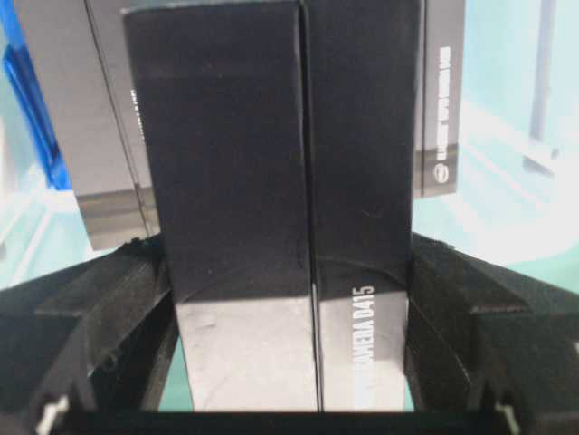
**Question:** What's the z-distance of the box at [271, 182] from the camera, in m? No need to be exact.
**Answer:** 0.12 metres or so.

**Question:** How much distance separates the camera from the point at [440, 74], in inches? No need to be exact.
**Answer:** Depth: 12 inches.

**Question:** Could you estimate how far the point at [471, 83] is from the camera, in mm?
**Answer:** It's roughly 392 millimetres from the lens.

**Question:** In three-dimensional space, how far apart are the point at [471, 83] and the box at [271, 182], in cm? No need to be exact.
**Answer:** My estimate is 32 centimetres.

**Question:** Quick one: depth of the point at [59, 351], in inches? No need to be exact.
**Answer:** I'd estimate 4 inches.

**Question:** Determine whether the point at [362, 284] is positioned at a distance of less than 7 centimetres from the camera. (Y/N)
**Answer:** N

